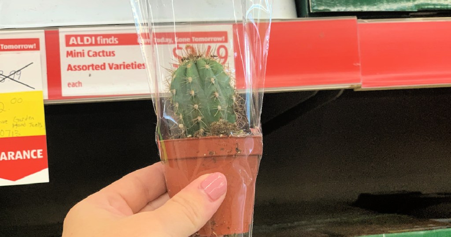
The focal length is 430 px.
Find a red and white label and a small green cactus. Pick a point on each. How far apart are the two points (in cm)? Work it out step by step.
Red and white label: pixel (124, 57), depth ≈ 32.6 cm
Small green cactus: pixel (203, 97), depth ≈ 26.8 cm
Difference in the image plane ≈ 7.1 cm
Depth difference = 32.6 - 26.8 = 5.8 cm
Straight-line distance = sqrt(difference in the image plane^2 + depth difference^2) = sqrt(7.1^2 + 5.8^2) = 9.2 cm
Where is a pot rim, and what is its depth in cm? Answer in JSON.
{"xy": [210, 146], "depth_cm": 25.8}
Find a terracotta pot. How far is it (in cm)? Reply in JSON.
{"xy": [222, 162], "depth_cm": 26.2}
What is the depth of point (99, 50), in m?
0.320
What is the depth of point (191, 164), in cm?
26.2
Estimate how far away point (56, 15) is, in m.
0.398
